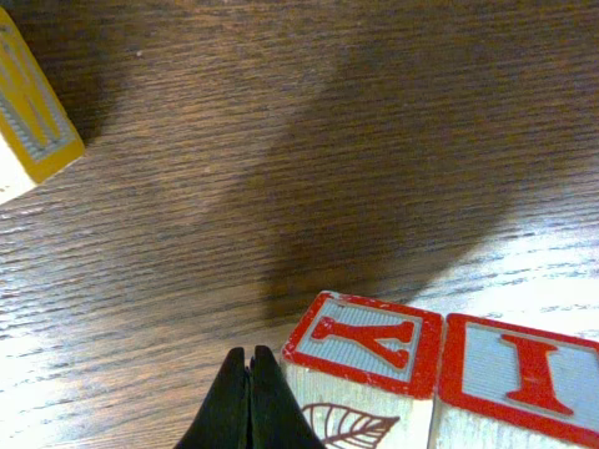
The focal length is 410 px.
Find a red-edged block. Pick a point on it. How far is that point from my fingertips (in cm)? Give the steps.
Where the fingertips would meet: pixel (252, 368), depth ≈ 9.5 cm
Red-edged block: pixel (367, 341), depth ≈ 8.5 cm
Forward = object depth − fingertip depth = 8.5 − 9.5 = -1.0 cm
Right of the fingertips ≈ 2.4 cm
Down from the fingertips ≈ -0.9 cm
Total distance = √(forward² + right² + down²) = √((-1.0)² + 2.4² + (-0.9)²) = 2.8 cm
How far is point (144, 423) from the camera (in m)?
0.12
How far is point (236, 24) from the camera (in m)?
0.08
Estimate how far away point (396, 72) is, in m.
0.09
